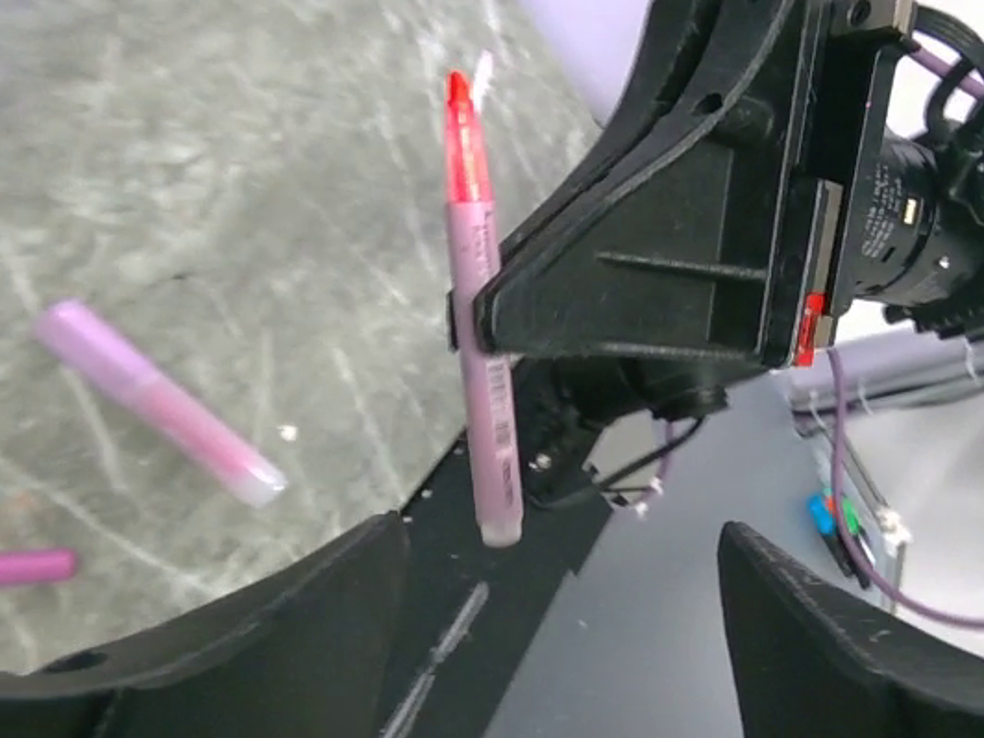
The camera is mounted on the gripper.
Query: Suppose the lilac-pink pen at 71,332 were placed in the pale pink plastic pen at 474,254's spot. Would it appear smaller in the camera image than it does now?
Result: No.
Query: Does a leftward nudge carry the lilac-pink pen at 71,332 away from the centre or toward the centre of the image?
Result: Away from the centre.
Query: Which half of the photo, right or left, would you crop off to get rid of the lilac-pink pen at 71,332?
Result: Left.
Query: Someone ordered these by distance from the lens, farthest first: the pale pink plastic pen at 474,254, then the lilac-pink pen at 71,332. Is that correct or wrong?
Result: Wrong.
